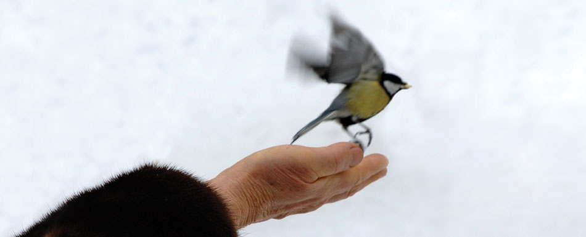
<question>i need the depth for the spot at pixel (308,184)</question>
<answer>84.5 centimeters.</answer>
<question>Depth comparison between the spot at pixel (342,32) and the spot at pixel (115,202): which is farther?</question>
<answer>The spot at pixel (342,32).</answer>
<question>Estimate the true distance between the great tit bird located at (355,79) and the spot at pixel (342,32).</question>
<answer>5.1 centimeters.</answer>
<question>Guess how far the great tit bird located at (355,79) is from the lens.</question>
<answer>78.4 centimeters.</answer>
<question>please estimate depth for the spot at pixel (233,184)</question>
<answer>83.5 centimeters.</answer>
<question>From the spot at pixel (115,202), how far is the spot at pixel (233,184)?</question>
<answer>24.3 centimeters.</answer>
